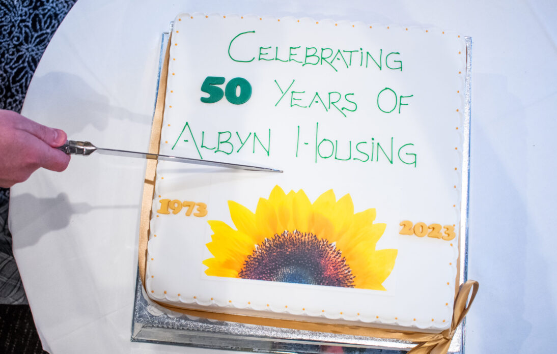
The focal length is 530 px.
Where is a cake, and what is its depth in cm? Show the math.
Location: (330, 180)
Endpoints: (165, 105), (459, 238)
Apparent span = √((459 - 165)² + (238 - 105)²) = 323 px
Real span ≈ 36.9 cm
Distance = focal length × real span / apparent span = 530 × 36.9 / 323 = 60.5 cm
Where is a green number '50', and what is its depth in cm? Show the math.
Location: (227, 90)
Endpoints: (201, 88), (250, 91)
Apparent span = √((250 - 201)² + (91 - 88)²) = 49 px
Real span ≈ 5.8 cm
Distance = focal length × real span / apparent span = 530 × 5.8 / 49 = 62.7 cm
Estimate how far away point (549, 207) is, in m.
0.702
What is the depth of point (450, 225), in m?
0.608
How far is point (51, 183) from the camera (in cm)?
67.5
